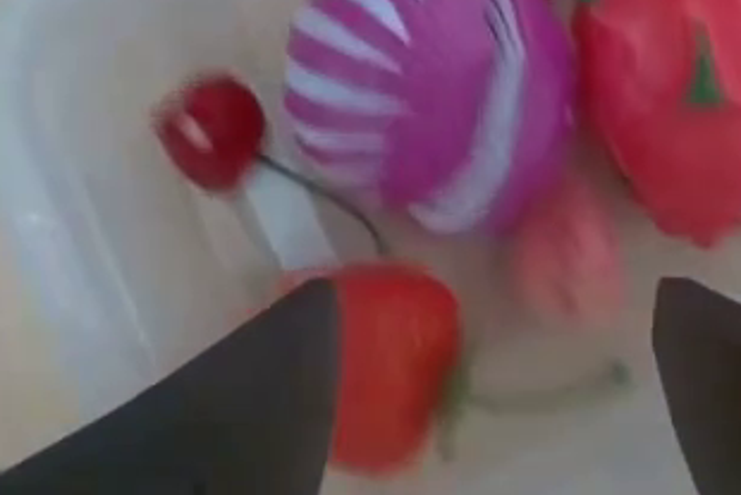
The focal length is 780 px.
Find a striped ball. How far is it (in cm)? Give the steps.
Pixel: (429, 41)
Endpoints: (295, 19), (565, 141)
Apparent span = √((565 − 295)² + (141 − 19)²) = 296 px
Real span ≈ 5.6 cm
Depth = focal length × real span / apparent span = 780 × 5.6 / 296 = 14.8 cm
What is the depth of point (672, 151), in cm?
14.5
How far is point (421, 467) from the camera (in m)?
0.171
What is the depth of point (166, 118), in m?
0.157
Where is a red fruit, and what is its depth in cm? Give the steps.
Pixel: (211, 120)
Endpoints: (186, 87), (243, 173)
Apparent span = √((243 − 186)² + (173 − 87)²) = 103 px
Real span ≈ 2.1 cm
Depth = focal length × real span / apparent span = 780 × 2.1 / 103 = 15.9 cm
